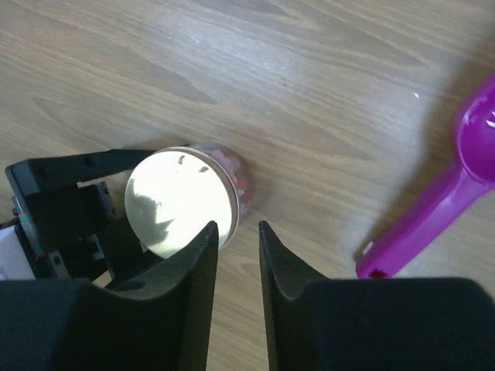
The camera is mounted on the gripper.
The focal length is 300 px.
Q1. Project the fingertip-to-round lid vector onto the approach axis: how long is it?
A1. Roughly 51 mm.

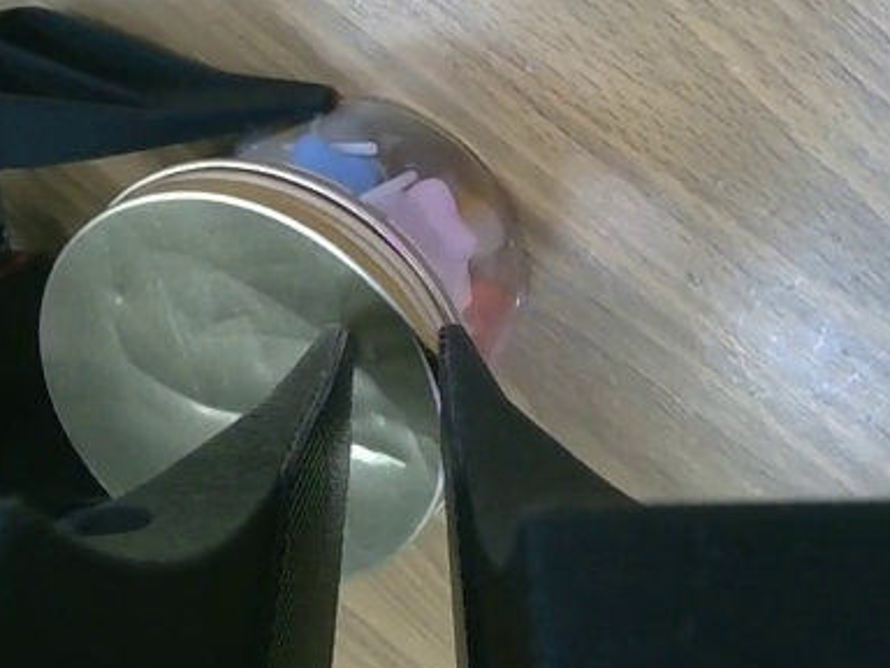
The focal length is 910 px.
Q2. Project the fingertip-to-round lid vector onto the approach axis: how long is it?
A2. Roughly 10 mm.

